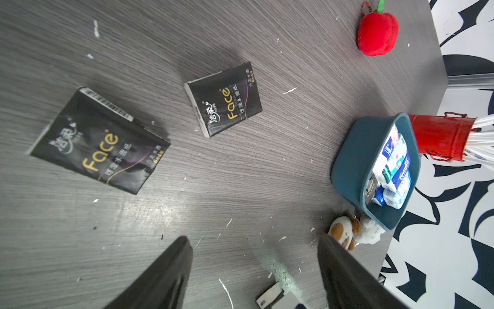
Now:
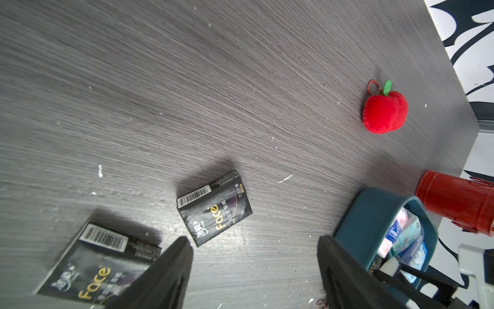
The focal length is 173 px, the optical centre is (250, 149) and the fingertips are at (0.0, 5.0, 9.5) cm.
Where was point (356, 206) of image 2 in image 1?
[352, 134]
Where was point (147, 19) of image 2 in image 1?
out of view
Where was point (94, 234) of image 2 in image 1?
[95, 95]
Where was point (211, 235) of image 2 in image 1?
[222, 126]
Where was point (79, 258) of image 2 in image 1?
[81, 115]
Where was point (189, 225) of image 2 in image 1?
[201, 106]
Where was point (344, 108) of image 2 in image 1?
[342, 26]
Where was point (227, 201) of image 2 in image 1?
[238, 87]
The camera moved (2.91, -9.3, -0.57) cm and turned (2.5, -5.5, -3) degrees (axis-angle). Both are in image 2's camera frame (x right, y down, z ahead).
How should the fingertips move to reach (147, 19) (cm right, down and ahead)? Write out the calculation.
Match in image 1: out of view, so can't triangulate
Depth ≈ 13.1 cm
Right of the camera ≈ -7.9 cm
Down from the camera ≈ -9.2 cm
From the fingertips = (right, down, depth) − fingertips = (-7.9, -9.2, 13.1) − (0.0, 5.0, 9.5) = (-7.9, -14.2, 3.6) cm
Between the fingers? no
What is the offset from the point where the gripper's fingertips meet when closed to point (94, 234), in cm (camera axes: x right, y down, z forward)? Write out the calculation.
Match in image 1: (95, 95)
Lens distortion: small
With the camera's turn undone = (95, 95) rotated by (-2.5, 5.5, 3) degrees = (127, 100)
Parallax in y = 100 − 234 = -134 px
Pixels from centre = 100 − 149 = -49 px
Depth = (focal length × move down − pixels from centre × move ahead) / parallax = (173 × (-9.3) − (-49) × (-0.57)) / (-134) = (-1608.9 − 27.93) / (-134) = -1636.83 / (-134) = 12.2 cm
Right of the camera ≈ -11.1 cm
Down from the camera ≈ 5.7 cm
From the fingertips = (right, down, depth) − fingertips = (-11.1, 5.7, 12.2) − (0.0, 5.0, 9.5) = (-11.1, 0.7, 2.7) cm
Between the fingers? no
